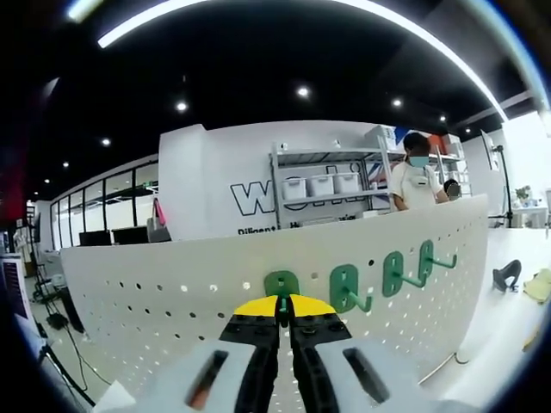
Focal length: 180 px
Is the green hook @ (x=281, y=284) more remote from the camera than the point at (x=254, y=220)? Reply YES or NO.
NO
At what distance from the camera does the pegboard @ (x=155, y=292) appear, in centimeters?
11.8 cm
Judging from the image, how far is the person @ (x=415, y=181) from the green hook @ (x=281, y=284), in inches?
62.5 in
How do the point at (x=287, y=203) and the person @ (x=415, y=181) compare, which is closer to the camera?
The person @ (x=415, y=181)
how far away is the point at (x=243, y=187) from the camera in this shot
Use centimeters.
253.2 cm
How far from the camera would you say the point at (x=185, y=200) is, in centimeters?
223.0 cm
